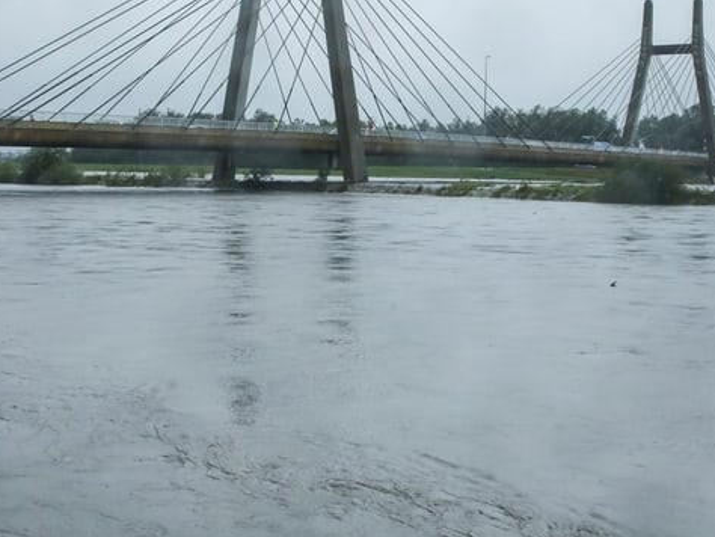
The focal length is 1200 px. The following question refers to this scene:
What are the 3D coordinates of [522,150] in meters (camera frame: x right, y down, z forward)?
(9.68, -6.94, 69.77)

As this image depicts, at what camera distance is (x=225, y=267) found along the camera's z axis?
19.2 meters

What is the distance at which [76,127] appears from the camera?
6028 cm

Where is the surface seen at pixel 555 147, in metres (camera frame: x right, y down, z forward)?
(12.03, -7.37, 72.17)

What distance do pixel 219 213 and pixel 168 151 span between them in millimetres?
27950

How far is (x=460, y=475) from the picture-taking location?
6.62 meters

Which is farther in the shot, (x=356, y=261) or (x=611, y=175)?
(x=611, y=175)

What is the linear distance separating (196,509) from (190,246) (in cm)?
1824

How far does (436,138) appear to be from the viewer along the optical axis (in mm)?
68961

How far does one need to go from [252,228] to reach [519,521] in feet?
83.1

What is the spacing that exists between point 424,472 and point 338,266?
1311cm

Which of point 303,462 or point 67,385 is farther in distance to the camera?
point 67,385

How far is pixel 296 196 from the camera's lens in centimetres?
5992

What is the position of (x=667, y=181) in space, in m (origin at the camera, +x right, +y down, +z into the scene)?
(14.23, -3.98, 54.58)

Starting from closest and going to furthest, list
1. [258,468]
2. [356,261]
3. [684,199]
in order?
[258,468]
[356,261]
[684,199]

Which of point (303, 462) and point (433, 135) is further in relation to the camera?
point (433, 135)

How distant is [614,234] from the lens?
1172 inches

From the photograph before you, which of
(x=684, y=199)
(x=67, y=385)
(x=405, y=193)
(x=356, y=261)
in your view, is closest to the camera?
(x=67, y=385)

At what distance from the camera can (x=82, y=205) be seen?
45.9 metres

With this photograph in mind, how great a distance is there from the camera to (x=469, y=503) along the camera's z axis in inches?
241

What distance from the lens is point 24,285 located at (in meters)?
16.2

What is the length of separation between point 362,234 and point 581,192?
31.3 m

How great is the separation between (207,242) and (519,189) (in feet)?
124
